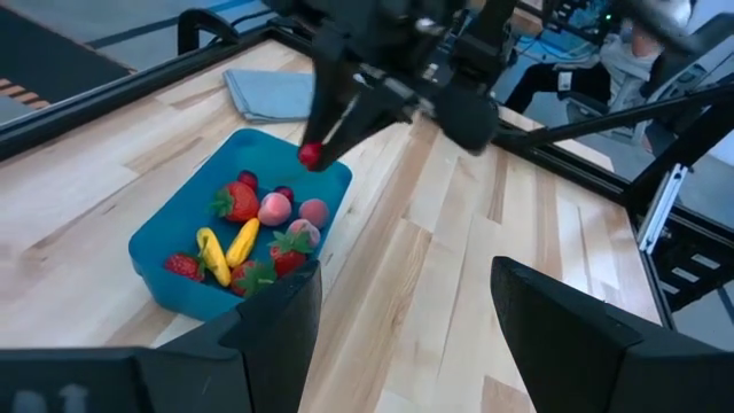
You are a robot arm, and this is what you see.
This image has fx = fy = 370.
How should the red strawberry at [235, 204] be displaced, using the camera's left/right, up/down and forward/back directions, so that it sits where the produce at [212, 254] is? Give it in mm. left 9 mm; down 44 mm; back 31 mm
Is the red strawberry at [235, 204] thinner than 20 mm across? no
